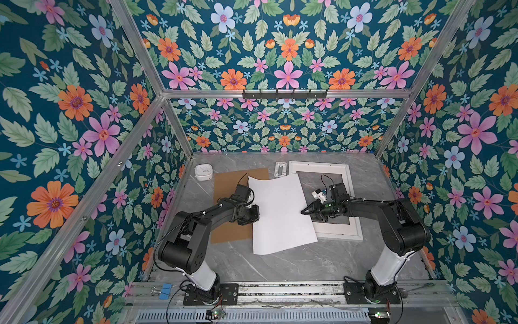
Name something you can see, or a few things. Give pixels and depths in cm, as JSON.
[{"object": "white cable duct", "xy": [358, 315], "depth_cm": 71.1}, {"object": "white round device", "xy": [203, 172], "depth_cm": 109.4}]
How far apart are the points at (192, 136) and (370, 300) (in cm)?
115.9
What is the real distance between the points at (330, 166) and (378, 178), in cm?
27.6
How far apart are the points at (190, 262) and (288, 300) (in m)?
0.468
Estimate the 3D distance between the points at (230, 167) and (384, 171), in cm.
92.2
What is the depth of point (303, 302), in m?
0.740
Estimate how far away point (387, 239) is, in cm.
52.6
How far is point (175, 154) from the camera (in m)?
1.126
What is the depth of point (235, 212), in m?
0.682
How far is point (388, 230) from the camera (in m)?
0.515
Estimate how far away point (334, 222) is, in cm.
93.9
